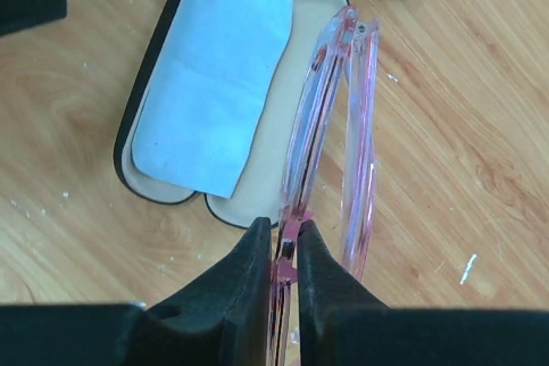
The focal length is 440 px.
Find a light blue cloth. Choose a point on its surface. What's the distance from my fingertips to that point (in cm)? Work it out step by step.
Where the fingertips would meet: pixel (285, 230), depth ≈ 14.9 cm
Light blue cloth: pixel (229, 33), depth ≈ 27.2 cm
Forward = object depth - fingertip depth = 27.2 - 14.9 = 12.3 cm
Right of the fingertips ≈ -4.0 cm
Down from the fingertips ≈ -10.5 cm
Distance = √(forward² + right² + down²) = √(12.3² + (-4.0)² + (-10.5)²) = 16.7 cm
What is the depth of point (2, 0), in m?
0.130
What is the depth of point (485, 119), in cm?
35.4
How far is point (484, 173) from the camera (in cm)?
35.0
